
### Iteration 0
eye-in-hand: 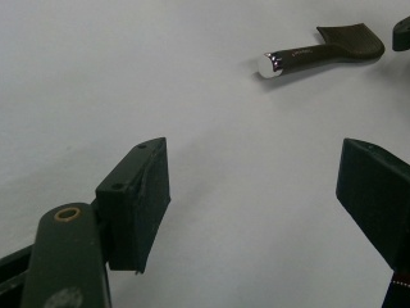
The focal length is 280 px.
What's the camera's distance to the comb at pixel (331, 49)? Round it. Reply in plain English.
I'd say 0.25 meters.


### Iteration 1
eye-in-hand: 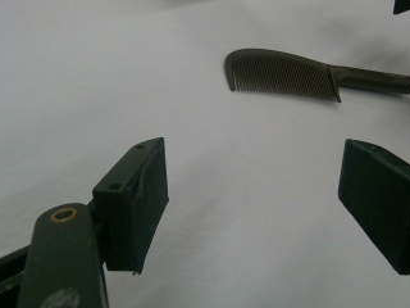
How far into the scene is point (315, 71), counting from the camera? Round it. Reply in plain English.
0.25 meters from the camera.

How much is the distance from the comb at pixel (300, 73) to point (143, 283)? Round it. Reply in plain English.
0.21 meters

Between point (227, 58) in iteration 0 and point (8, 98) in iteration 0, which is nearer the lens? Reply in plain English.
The closer one is point (8, 98) in iteration 0.

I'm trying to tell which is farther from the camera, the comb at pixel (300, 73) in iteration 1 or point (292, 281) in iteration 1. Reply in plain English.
It's the comb at pixel (300, 73) in iteration 1.

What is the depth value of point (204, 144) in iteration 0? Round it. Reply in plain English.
It's about 0.17 meters away.

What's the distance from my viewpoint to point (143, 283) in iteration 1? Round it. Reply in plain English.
I'd estimate 0.13 meters.

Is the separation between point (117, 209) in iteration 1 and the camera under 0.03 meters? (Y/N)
N

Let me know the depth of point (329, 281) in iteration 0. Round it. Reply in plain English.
Close to 0.16 meters.

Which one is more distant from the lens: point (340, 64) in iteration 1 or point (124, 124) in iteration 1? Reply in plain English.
That would be point (340, 64) in iteration 1.

